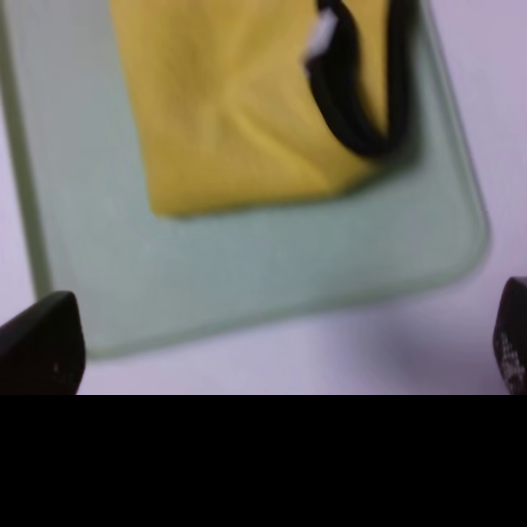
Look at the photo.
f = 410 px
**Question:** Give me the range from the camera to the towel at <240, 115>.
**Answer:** 24.5 cm

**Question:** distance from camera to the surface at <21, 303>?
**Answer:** 28.0 cm

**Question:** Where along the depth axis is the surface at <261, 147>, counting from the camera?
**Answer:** 24.1 cm

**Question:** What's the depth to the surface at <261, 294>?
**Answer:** 25.7 cm

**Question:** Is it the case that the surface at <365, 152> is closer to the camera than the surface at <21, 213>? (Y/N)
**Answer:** Y

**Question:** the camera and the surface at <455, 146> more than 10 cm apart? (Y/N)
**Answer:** Y

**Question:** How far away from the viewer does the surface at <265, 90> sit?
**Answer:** 24.0 cm

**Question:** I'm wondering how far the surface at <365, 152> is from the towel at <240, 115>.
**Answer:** 7.7 cm

